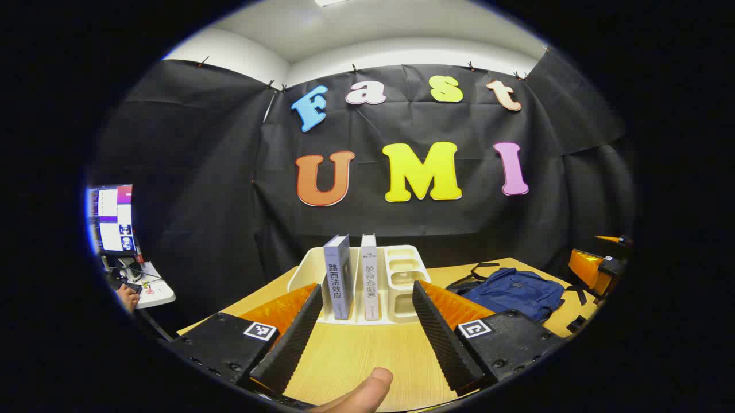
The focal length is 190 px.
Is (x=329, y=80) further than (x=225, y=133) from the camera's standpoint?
Yes

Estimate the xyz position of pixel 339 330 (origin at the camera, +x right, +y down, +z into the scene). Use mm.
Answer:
(-65, 322, 332)

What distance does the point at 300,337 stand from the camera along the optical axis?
0.251 feet

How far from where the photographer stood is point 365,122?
824mm

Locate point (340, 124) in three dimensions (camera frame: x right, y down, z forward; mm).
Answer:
(-138, -498, 841)

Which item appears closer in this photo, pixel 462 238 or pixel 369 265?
pixel 369 265

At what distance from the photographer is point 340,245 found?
15.85 inches

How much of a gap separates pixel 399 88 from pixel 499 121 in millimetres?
586

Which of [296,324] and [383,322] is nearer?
[296,324]

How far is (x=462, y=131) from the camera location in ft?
2.364

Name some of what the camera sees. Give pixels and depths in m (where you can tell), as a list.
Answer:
- small side desk (155,289)
- blue schoolbag (516,292)
- white bookshelf (402,275): 0.413 m
- grey-blue book (339,275): 0.363 m
- monitor (111,218)
- white book (369,275): 0.369 m

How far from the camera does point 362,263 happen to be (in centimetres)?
36.8

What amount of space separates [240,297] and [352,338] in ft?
2.378

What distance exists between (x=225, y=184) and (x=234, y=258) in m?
0.413

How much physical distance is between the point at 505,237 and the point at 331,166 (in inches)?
36.40

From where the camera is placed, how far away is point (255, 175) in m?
0.841

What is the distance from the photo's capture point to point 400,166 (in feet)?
2.562

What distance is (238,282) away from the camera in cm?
66.3
